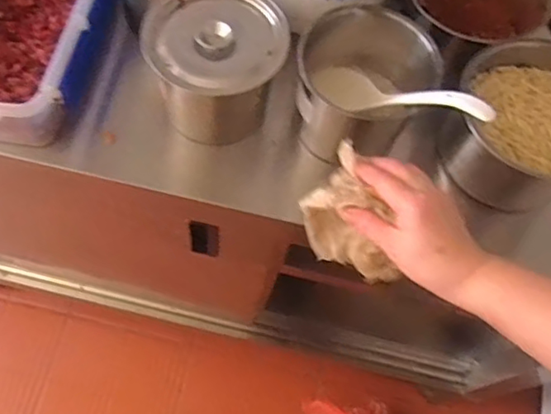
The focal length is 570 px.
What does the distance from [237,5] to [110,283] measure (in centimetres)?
68.8

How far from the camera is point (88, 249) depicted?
40.94 inches

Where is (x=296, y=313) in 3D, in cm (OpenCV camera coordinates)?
(3.5, 20.5, 108.0)

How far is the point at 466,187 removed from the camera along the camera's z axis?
0.611m

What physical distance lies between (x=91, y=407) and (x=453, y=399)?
772 millimetres

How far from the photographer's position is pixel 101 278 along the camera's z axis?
1076 millimetres

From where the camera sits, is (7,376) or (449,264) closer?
(449,264)

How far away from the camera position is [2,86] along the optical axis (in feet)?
1.787

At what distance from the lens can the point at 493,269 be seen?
42.7cm

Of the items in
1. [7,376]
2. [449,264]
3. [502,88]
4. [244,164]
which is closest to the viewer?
[449,264]

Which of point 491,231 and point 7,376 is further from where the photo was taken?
point 7,376

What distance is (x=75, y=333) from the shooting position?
1218mm

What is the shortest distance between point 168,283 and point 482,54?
2.277 feet

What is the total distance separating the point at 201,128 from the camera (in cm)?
59.7

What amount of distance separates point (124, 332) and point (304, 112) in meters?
0.844

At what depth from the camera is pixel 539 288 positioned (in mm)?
414

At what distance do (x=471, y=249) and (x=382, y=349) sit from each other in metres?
0.710

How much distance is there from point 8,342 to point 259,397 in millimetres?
562

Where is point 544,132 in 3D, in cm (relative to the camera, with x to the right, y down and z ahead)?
(25.8, -7.0, 58.5)

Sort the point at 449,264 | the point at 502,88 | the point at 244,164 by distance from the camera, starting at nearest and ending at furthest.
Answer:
the point at 449,264 < the point at 502,88 < the point at 244,164

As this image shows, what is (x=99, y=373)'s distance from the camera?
1.201 m

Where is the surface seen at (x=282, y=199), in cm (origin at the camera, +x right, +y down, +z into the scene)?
(0.6, -0.7, 72.0)
